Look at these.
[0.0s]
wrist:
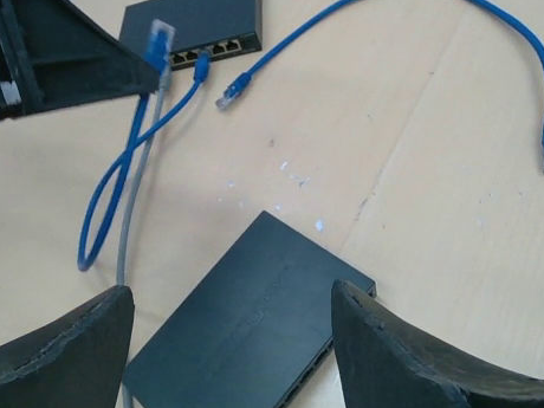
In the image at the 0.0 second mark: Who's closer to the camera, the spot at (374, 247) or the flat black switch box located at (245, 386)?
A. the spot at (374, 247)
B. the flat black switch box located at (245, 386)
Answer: B
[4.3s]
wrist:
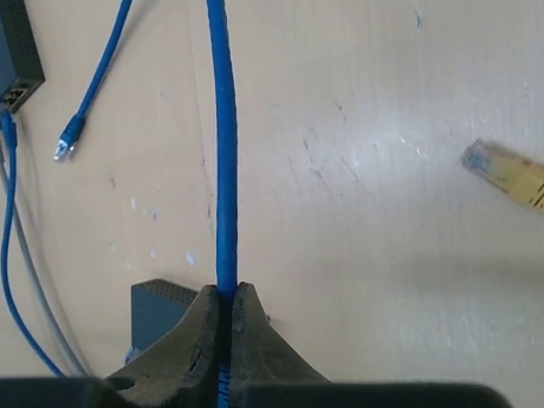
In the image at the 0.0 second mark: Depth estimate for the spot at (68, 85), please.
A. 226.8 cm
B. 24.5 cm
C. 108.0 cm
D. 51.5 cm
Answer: B
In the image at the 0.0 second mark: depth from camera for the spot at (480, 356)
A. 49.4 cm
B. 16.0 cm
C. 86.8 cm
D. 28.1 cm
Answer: D
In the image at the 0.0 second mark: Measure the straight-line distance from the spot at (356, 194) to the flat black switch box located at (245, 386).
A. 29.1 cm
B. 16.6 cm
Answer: B
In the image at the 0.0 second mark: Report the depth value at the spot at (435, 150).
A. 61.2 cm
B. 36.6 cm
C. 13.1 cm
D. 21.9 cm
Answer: B
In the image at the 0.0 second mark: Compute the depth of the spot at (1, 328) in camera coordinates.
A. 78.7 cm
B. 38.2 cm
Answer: B
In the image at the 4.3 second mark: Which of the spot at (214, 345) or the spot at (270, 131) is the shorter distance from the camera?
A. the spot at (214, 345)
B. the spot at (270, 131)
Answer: A
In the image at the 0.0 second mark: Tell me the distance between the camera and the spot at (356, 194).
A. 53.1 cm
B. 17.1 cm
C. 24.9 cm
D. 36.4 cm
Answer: D
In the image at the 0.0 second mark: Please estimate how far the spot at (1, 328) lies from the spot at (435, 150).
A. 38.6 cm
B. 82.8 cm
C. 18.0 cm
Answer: A
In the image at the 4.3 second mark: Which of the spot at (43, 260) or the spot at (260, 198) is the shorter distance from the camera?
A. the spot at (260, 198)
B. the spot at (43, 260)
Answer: A
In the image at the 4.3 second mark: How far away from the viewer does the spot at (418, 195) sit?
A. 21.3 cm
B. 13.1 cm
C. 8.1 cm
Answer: A
